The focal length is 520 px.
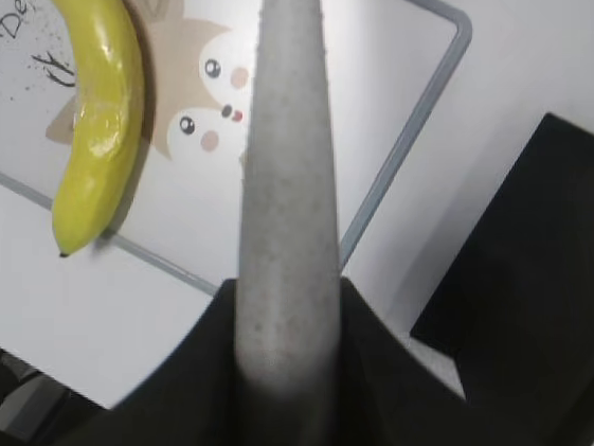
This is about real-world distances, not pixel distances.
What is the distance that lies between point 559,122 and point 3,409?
79.8cm

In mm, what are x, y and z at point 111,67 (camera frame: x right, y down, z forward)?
(-103, -87, 289)

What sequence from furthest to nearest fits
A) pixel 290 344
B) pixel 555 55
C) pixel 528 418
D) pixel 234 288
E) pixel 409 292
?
1. pixel 409 292
2. pixel 555 55
3. pixel 528 418
4. pixel 234 288
5. pixel 290 344

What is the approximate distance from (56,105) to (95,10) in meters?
0.077

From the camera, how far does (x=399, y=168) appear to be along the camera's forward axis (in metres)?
0.311

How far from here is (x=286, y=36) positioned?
0.304ft

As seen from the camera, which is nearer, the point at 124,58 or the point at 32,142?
the point at 124,58

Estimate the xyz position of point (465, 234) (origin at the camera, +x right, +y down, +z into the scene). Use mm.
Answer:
(101, 7, 313)

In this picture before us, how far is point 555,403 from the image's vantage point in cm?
20.5

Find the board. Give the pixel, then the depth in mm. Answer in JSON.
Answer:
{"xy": [417, 103], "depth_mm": 296}

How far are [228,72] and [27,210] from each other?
0.171 m

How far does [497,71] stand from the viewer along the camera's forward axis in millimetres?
288

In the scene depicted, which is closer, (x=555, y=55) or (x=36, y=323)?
(x=555, y=55)

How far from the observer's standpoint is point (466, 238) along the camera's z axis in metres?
0.314

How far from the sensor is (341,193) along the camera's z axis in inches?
12.34

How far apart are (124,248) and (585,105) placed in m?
0.291

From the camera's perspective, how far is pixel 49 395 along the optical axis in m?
0.719

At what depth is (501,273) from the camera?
292mm
